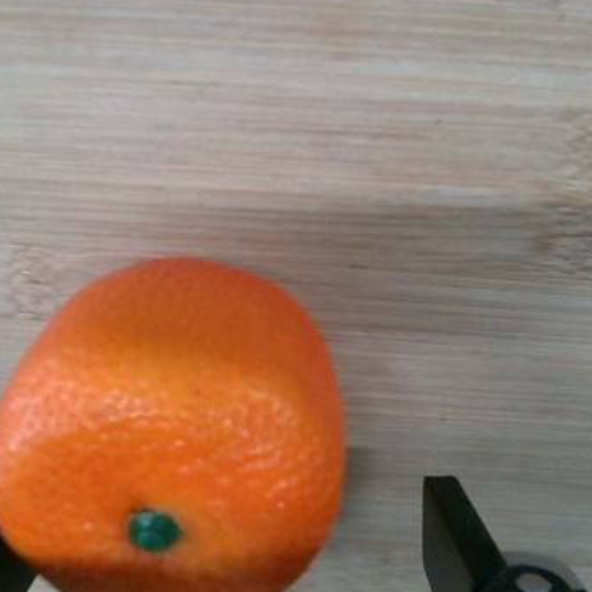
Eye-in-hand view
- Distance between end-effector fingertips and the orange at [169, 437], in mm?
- 67 millimeters in a straight line.
